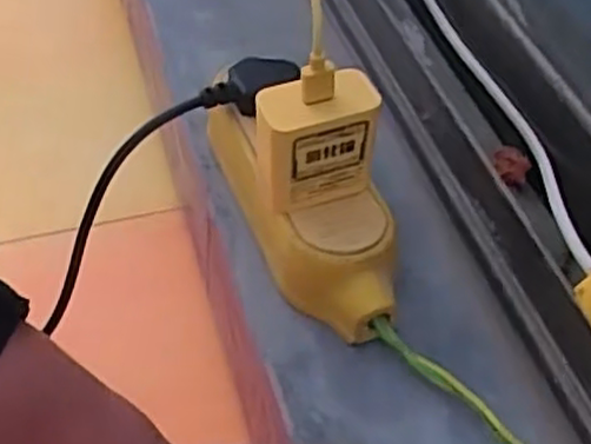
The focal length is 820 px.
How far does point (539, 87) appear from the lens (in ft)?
1.259

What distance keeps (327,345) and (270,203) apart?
71 mm

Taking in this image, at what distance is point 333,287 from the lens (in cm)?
35.9

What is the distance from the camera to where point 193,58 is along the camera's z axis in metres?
0.501

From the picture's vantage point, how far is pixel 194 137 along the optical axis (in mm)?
461

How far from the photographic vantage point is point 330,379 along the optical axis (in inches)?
14.09

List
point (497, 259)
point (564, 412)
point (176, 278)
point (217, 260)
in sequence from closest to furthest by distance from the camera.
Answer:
point (564, 412)
point (497, 259)
point (217, 260)
point (176, 278)

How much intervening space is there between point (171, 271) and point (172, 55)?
0.137 m

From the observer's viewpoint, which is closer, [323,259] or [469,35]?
[323,259]

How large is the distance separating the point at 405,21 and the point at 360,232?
0.583 feet

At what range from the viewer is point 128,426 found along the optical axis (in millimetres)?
277

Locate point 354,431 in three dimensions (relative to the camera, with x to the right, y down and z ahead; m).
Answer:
(0.025, 0.088, 0.343)

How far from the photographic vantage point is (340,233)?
367mm

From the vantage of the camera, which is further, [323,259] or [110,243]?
[110,243]

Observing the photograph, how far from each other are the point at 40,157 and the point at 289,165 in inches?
12.57

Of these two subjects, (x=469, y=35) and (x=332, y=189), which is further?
(x=469, y=35)

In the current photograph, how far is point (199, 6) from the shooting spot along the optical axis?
0.535 meters

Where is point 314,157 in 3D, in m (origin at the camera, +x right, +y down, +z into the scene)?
(0.008, -0.028, 0.354)

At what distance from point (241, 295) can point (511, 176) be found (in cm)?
14.4

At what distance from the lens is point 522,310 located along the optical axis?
0.356 meters

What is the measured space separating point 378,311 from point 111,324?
0.671 feet

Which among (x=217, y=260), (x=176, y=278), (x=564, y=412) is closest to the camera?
(x=564, y=412)

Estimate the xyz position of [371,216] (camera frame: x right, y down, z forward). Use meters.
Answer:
(0.034, -0.003, 0.371)
